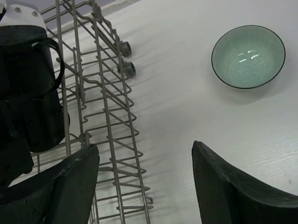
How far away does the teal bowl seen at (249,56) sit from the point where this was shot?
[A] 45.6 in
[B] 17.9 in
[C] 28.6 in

B

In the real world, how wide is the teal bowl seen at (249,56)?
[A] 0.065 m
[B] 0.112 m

B

